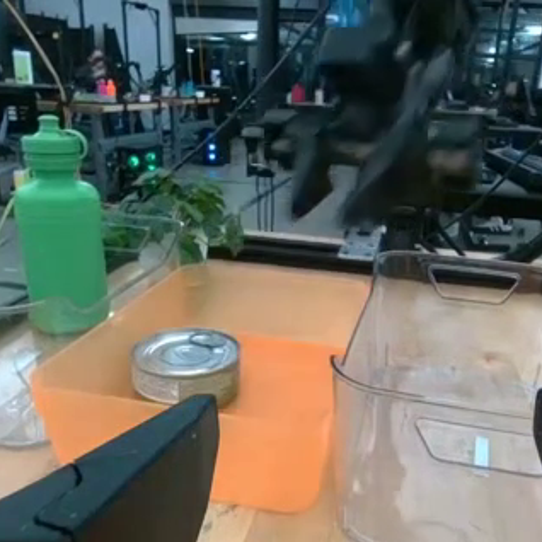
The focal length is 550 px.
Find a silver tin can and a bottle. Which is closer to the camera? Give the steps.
Silver tin can: at (188, 357), depth ≈ 43.3 cm
Bottle: at (58, 210), depth ≈ 48.3 cm
Depths: 43.3 < 48.3
Closer to the camera: silver tin can
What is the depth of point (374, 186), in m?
0.398
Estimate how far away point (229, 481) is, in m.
0.326
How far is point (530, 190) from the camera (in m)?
1.096
